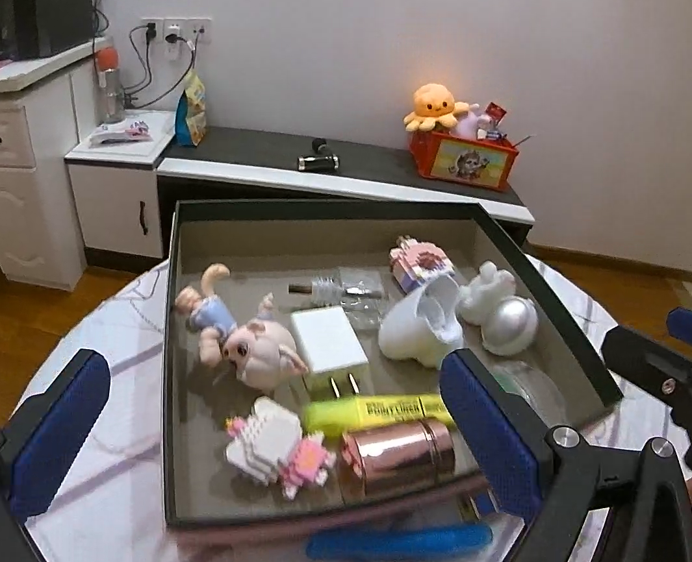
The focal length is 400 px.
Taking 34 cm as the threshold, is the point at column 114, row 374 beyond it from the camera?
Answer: Nope.
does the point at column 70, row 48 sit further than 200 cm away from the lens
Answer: Nope.
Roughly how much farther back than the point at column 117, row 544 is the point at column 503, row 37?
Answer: 98.5 cm.
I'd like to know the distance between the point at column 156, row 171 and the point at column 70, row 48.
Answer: 50.8 cm.
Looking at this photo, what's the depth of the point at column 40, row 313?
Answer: 99.0 cm.
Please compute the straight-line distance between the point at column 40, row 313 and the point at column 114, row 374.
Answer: 111.0 cm.
